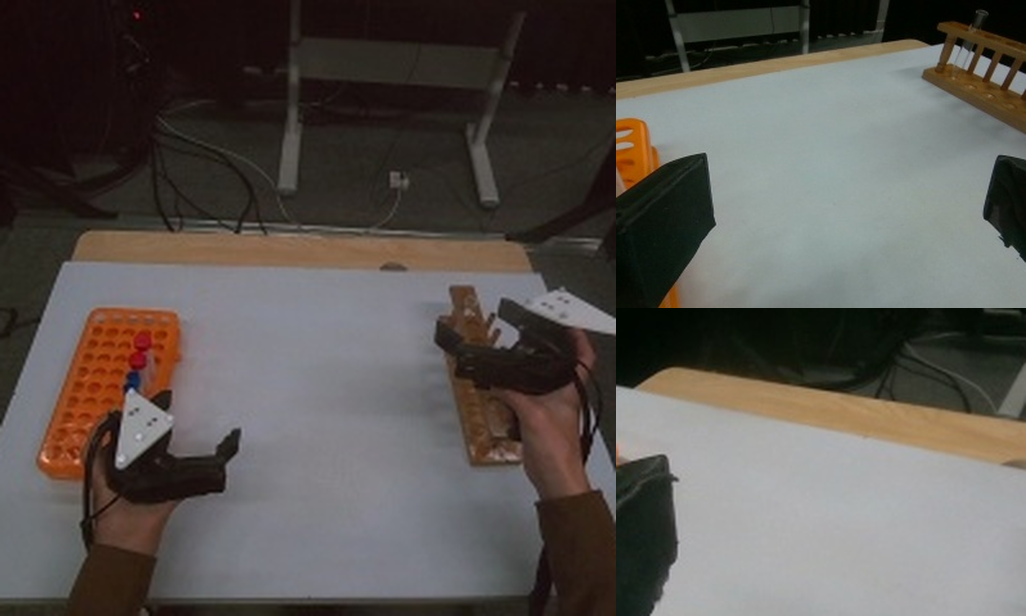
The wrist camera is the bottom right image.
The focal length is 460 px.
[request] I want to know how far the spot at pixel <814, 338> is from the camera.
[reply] 161.5 cm
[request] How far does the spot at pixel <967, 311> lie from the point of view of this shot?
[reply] 165.1 cm
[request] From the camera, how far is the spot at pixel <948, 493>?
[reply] 38.0 cm
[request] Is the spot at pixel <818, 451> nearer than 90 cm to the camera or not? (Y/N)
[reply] Y
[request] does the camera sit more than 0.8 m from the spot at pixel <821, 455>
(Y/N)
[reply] N
